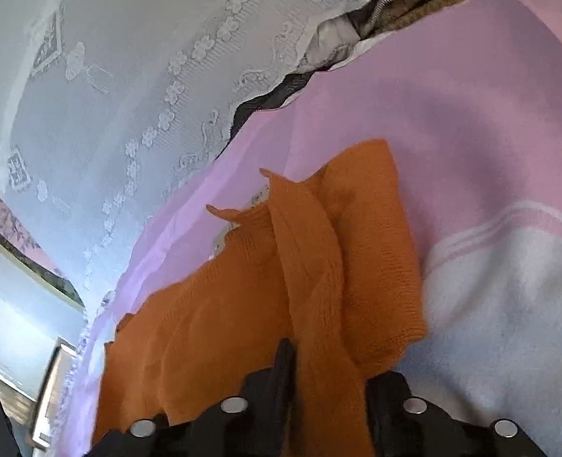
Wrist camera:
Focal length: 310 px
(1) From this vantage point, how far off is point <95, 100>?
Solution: Somewhere near 21.8 inches.
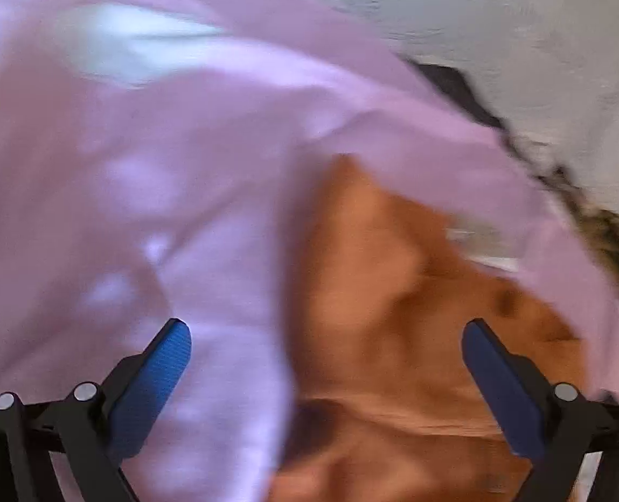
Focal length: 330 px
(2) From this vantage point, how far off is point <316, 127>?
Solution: Somewhere near 9.2 inches.
